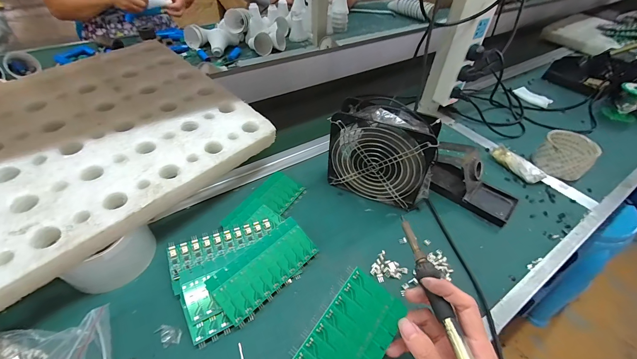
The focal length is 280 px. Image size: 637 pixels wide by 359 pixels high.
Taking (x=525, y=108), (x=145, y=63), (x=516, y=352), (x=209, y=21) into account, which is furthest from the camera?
(x=209, y=21)

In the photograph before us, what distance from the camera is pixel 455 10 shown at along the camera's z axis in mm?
528

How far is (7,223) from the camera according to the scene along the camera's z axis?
0.997 ft

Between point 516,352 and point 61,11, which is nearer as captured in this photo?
point 61,11

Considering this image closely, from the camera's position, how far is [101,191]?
34.5cm

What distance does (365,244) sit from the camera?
41.1 cm

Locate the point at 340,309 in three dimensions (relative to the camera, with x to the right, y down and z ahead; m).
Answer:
(0.020, 0.118, 0.252)

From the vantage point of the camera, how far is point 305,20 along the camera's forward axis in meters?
0.95

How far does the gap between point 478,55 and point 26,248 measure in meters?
0.73

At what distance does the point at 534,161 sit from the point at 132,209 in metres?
0.69

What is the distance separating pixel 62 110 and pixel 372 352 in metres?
0.55

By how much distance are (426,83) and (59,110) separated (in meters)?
0.69

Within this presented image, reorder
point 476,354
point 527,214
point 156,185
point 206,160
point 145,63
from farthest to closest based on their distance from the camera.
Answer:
point 145,63, point 527,214, point 206,160, point 156,185, point 476,354

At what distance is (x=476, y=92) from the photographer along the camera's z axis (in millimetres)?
737

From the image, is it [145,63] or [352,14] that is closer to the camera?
[145,63]

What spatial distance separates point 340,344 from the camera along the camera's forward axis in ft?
0.80

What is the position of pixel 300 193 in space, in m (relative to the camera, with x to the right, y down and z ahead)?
(-0.031, 0.024, 0.477)

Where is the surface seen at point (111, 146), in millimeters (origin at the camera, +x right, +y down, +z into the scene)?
(-292, -46, 391)

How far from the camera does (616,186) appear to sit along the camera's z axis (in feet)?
1.66

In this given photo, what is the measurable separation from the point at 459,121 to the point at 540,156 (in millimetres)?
182

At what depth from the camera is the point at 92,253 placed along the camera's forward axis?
1.056ft

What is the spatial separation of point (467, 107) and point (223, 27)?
767 millimetres

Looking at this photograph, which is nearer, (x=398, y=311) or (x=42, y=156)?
(x=398, y=311)
